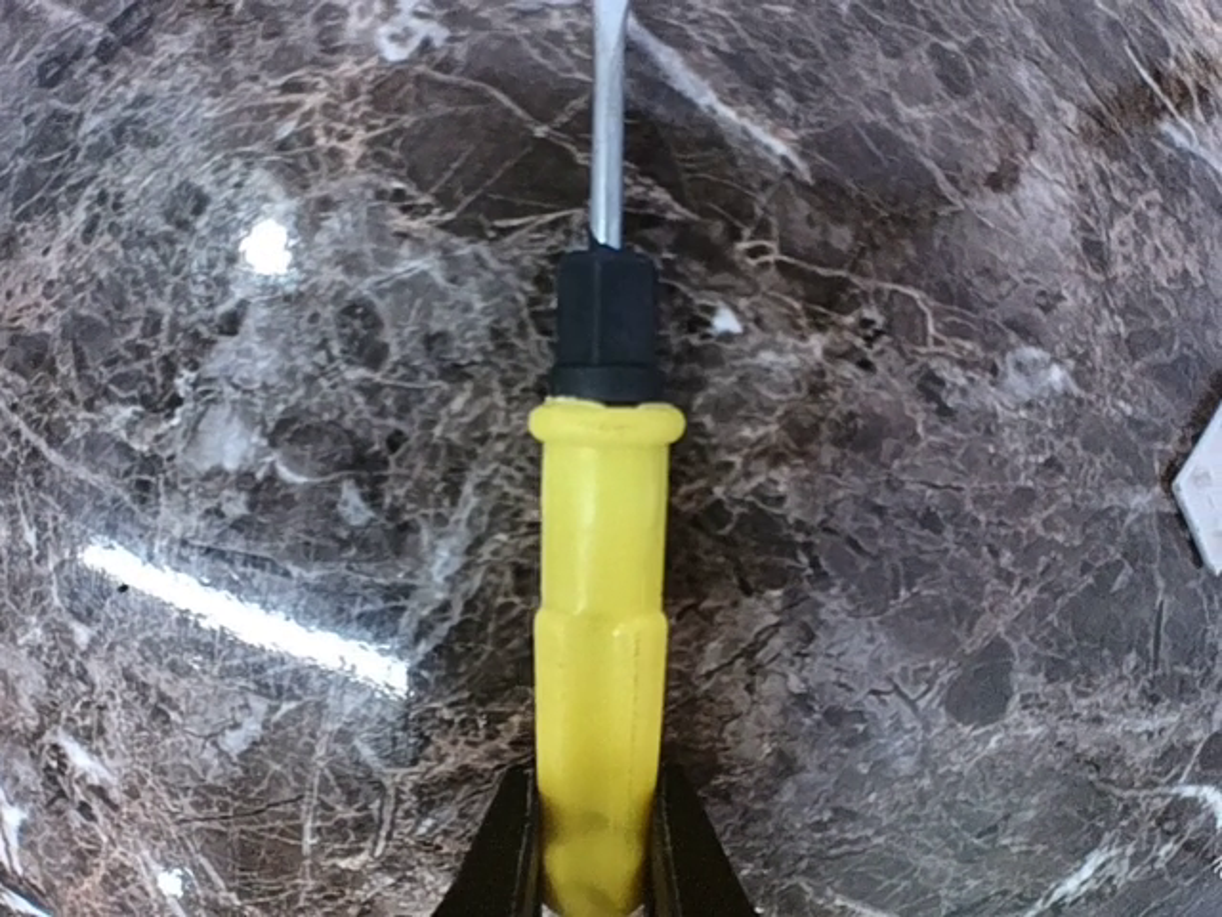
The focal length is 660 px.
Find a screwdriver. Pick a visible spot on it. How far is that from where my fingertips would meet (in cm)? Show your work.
Where the fingertips would meet: pixel (594, 792), depth ≈ 9.4 cm
Screwdriver: pixel (604, 425), depth ≈ 7.5 cm
Ahead = object depth - fingertip depth = 7.5 - 9.4 = -1.9 cm
Right of the fingertips ≈ 0.1 cm
Down from the fingertips ≈ -5.6 cm
Straight-line distance = sqrt(ahead^2 + right^2 + down^2) = sqrt((-1.9)^2 + 0.1^2 + (-5.6)^2) = 5.9 cm
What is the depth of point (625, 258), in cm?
7.8
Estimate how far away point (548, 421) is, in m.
0.076
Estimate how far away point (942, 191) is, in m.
0.088
